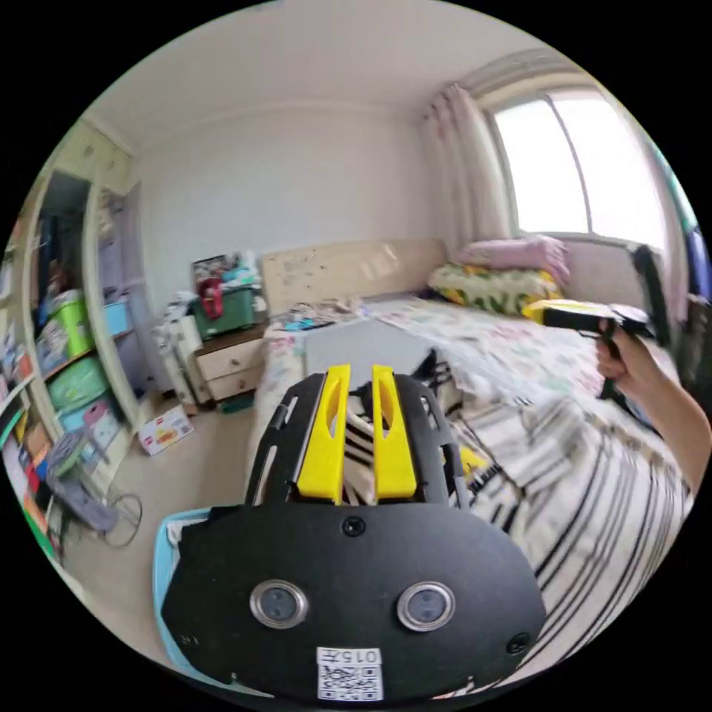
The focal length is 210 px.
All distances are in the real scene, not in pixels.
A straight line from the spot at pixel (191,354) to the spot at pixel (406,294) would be 286 cm long.
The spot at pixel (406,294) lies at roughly 291 cm from the camera.
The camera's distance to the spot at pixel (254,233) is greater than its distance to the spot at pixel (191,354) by 41 cm.
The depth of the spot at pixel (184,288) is 206 cm.
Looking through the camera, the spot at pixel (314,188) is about 219 cm away.
